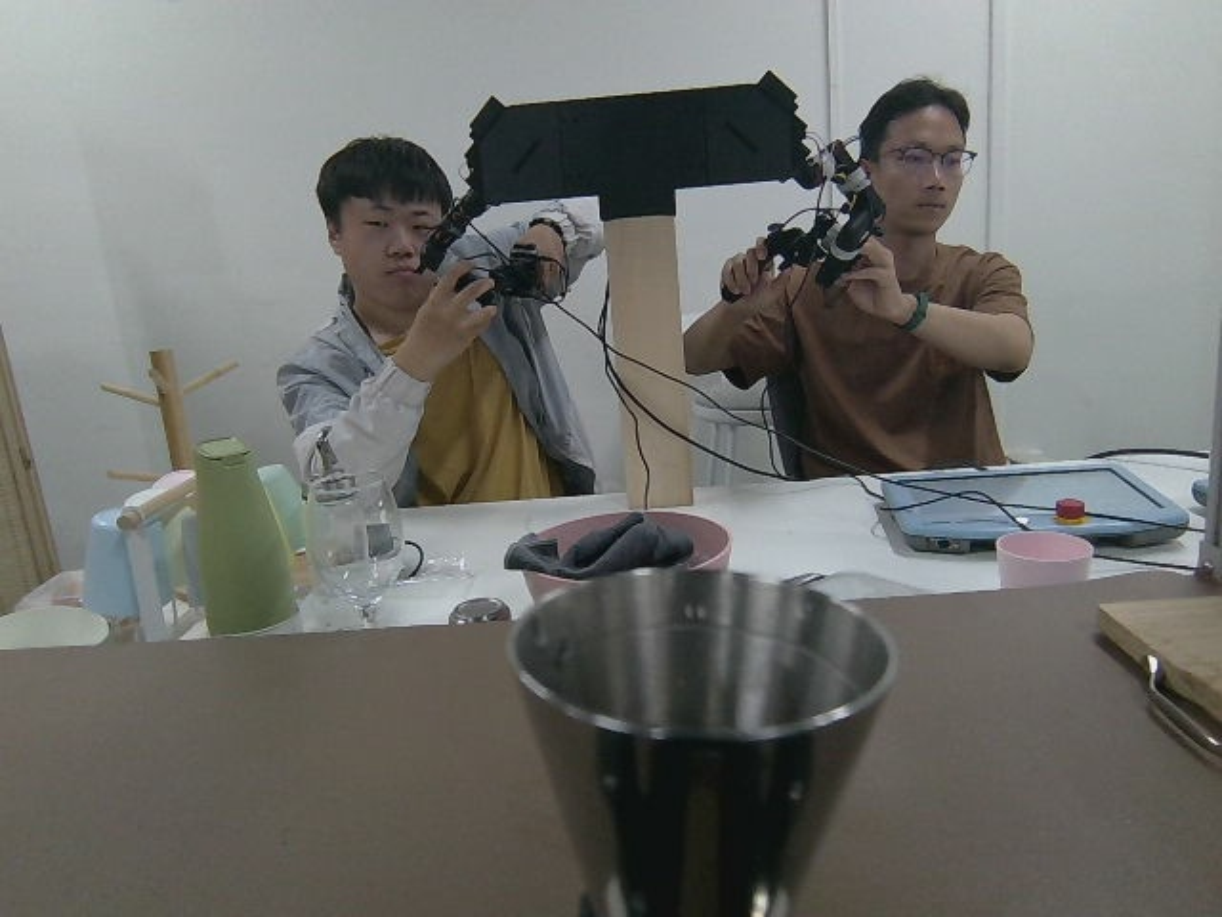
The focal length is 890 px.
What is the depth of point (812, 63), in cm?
237.5
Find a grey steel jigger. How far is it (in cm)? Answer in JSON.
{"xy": [694, 801], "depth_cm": 18.1}
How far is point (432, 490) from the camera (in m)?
1.42
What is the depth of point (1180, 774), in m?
0.41
